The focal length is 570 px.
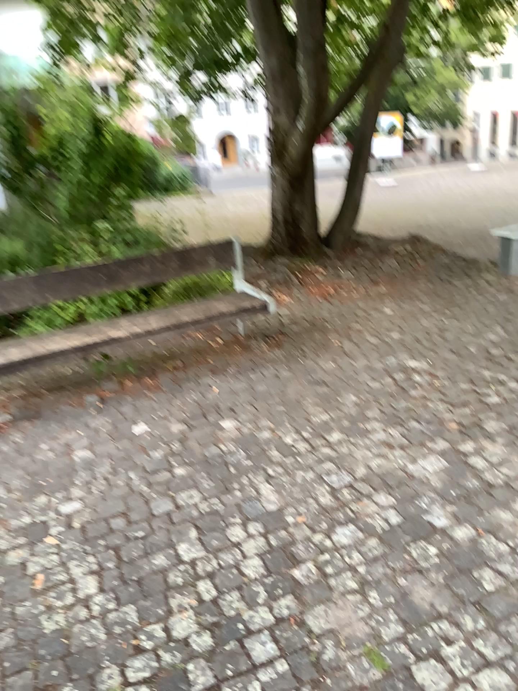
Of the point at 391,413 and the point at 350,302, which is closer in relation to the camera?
the point at 391,413

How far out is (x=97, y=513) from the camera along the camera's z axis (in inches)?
94.2

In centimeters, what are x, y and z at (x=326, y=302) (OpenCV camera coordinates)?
(57, -36, 497)

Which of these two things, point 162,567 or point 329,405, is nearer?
point 162,567

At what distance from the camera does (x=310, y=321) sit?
4.51 m

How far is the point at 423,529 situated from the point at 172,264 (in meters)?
2.54

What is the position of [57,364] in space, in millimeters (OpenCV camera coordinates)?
(-1408, 145, 3977)

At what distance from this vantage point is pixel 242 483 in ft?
8.24

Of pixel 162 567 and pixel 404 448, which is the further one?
pixel 404 448

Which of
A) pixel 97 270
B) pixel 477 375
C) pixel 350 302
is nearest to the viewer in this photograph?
pixel 477 375

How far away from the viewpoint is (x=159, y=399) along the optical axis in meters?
3.39

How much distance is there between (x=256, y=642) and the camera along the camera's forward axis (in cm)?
173

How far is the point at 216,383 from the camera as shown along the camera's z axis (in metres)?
3.55

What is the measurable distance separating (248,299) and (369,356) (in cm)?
90

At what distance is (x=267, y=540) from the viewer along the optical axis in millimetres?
2158

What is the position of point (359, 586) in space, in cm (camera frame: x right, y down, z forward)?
(33, 80, 191)

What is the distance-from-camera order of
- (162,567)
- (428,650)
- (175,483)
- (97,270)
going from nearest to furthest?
1. (428,650)
2. (162,567)
3. (175,483)
4. (97,270)

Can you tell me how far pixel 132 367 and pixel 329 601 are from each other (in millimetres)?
2411

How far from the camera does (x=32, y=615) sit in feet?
6.24

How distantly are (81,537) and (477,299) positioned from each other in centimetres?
369

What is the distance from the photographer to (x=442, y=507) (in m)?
2.25

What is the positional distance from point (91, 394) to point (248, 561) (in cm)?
183

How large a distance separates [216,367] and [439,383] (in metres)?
1.42
